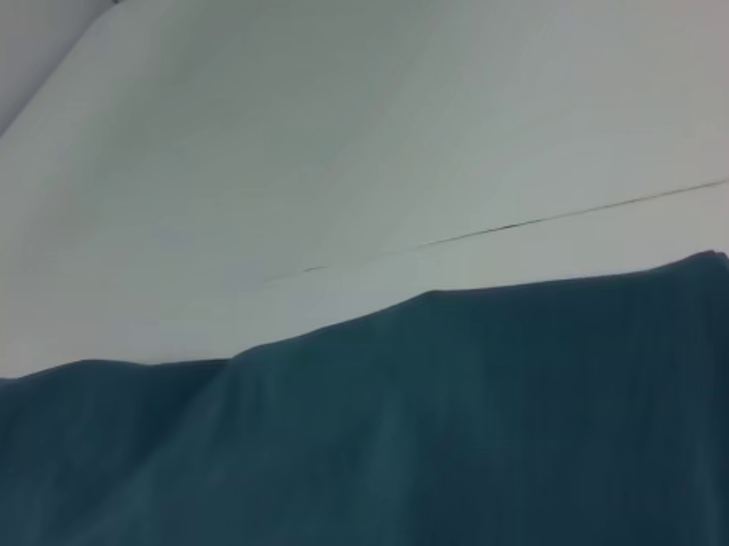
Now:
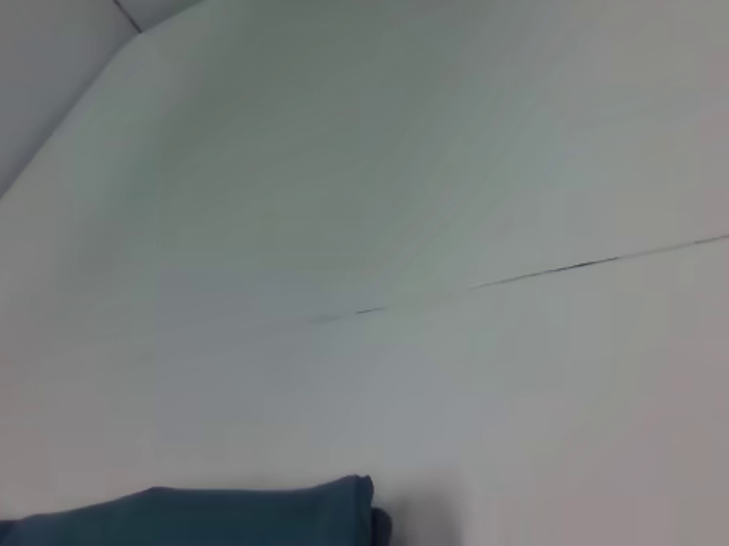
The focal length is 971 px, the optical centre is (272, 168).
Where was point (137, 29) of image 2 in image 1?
[113, 0]
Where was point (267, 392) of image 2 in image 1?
[224, 344]
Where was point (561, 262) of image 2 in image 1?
[497, 223]
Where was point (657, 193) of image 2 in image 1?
[587, 159]
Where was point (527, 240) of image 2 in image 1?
[468, 202]
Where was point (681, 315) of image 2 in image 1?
[599, 270]
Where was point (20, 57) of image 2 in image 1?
out of view
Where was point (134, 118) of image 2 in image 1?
[108, 87]
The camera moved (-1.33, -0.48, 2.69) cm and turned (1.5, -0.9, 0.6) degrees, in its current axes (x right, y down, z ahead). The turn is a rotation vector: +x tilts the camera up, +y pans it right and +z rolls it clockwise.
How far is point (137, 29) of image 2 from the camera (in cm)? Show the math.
In image 1: (113, 0)
Lens distortion: small
With the camera's turn undone = (113, 0) rotated by (-1.5, 0.9, -0.6) degrees = (128, 28)
Shift in x = 128 − 137 = -9 px, too small to triangulate
Depth ≈ 125.9 cm
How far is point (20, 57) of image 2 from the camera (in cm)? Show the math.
In image 1: out of view, so can't triangulate
Depth ≈ 112.9 cm
